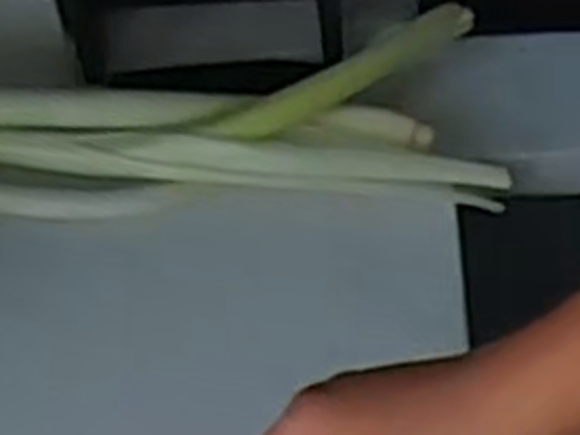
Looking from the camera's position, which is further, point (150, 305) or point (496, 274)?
point (496, 274)

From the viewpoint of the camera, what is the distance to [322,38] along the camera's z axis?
0.801 m

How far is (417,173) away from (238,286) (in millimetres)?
110

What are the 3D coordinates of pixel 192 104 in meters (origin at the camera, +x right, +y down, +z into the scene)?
(-0.052, -0.060, 0.721)

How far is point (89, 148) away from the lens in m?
0.722

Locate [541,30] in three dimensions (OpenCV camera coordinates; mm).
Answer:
(143, -106, 772)

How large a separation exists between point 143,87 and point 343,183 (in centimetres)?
13.1

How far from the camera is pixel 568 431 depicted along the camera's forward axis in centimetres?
45.4

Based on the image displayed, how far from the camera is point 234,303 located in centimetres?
68.0

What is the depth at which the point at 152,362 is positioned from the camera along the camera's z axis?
2.200 feet

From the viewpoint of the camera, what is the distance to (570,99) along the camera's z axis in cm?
75.4

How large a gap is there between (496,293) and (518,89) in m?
0.124

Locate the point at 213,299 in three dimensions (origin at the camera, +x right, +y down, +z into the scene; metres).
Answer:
(-0.039, 0.041, 0.682)

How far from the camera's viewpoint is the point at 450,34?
746 mm

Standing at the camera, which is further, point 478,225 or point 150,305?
point 478,225

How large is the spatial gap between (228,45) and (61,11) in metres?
0.105

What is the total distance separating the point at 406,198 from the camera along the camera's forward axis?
2.292 feet

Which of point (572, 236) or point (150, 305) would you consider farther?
point (572, 236)

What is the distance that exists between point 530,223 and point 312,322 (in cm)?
17.2

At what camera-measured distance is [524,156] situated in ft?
2.418

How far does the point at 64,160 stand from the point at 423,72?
0.205 m
